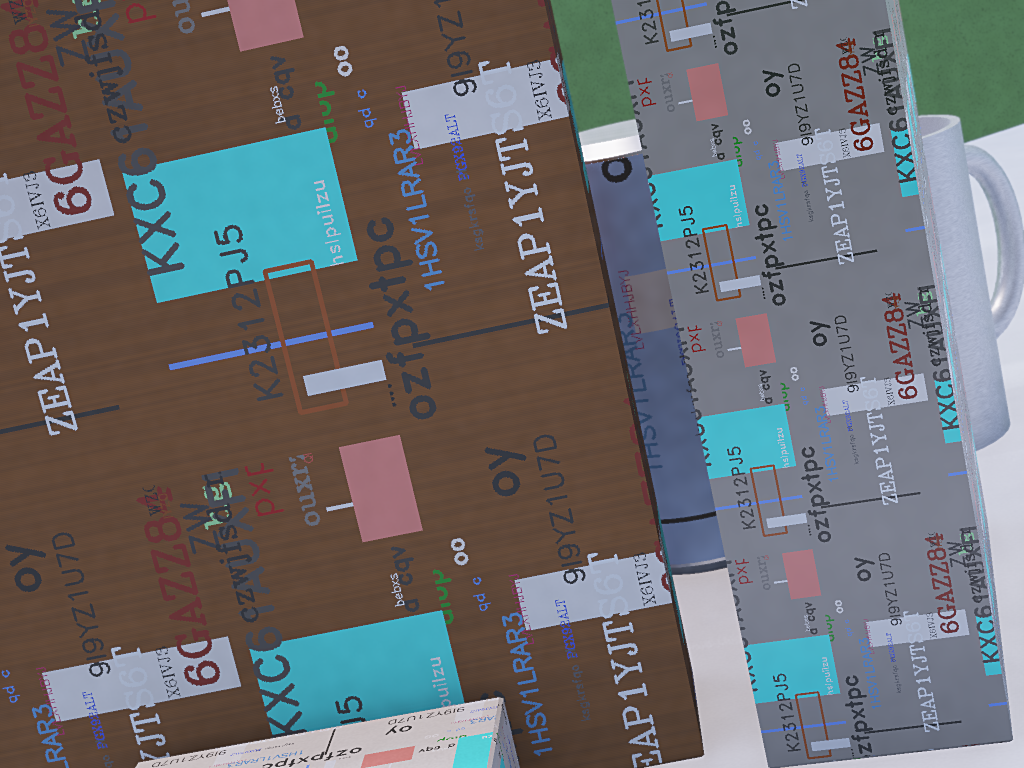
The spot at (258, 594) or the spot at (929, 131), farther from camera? The spot at (929, 131)
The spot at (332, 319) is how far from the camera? 43.6 cm
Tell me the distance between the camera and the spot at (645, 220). 55.3 cm
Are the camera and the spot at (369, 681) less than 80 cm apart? Yes
